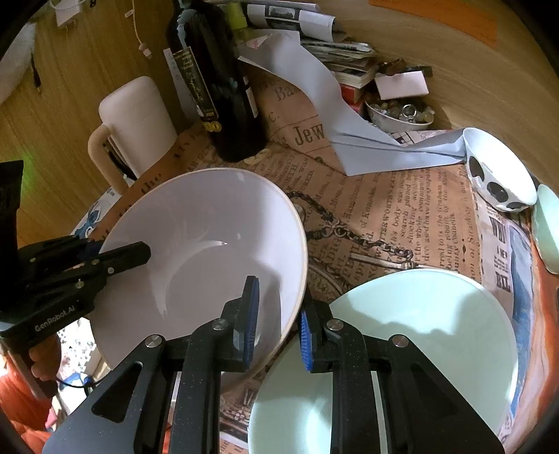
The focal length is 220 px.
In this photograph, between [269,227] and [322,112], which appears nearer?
[269,227]

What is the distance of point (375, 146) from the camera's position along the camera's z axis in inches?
9.13

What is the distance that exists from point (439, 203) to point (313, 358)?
0.720 ft

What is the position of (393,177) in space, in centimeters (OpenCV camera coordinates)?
(13.5, -6.1, 21.0)

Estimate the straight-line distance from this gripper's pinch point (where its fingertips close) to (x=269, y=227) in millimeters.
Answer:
41

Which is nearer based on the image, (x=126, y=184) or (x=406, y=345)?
(x=406, y=345)

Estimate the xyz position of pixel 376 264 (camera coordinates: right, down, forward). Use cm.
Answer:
(8.2, 2.7, 15.8)

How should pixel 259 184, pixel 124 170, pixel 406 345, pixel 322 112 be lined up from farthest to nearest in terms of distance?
pixel 124 170, pixel 322 112, pixel 259 184, pixel 406 345

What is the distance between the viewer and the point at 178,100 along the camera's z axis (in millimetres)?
272

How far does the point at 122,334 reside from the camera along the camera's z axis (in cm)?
11.3

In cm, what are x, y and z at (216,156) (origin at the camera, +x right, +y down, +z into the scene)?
(-8.1, -10.8, 28.8)

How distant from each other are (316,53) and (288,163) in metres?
0.145

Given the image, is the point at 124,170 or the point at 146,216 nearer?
the point at 146,216

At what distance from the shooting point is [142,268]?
15.6 centimetres

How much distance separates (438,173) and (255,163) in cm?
23.1

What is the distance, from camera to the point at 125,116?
0.175m

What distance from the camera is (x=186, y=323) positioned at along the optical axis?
144mm

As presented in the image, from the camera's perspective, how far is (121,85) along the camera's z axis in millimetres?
189

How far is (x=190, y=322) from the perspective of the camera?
14.4cm

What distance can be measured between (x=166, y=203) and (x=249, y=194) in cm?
7.4

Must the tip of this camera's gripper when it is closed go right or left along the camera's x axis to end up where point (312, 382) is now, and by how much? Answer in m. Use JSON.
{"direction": "right", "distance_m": 0.020}

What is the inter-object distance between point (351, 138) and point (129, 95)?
273 millimetres

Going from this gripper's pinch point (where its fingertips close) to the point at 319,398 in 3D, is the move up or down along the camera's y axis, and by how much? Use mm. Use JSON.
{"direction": "down", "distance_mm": 60}

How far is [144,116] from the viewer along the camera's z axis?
192mm

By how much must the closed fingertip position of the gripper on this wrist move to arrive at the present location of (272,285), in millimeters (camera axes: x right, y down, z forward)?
(-2, -1, 9)

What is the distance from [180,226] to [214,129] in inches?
5.24

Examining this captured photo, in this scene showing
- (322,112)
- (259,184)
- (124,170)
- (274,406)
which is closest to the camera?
(274,406)
